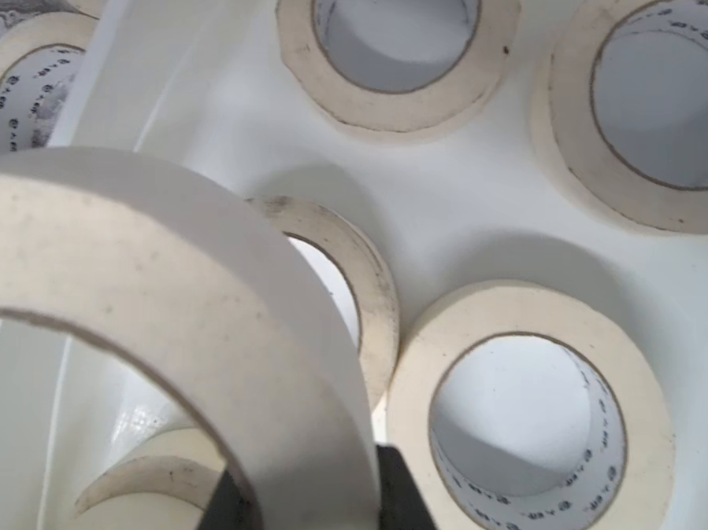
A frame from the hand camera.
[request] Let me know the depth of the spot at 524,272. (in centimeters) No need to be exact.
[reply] Looks like 28 centimeters.
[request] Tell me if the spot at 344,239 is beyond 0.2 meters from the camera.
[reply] yes
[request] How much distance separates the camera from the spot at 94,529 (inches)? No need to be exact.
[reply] About 9 inches.
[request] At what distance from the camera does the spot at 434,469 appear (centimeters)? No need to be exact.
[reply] The depth is 25 centimeters.
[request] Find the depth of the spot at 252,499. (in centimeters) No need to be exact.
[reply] Roughly 8 centimeters from the viewpoint.
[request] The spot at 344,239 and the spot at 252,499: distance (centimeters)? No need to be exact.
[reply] My estimate is 17 centimeters.
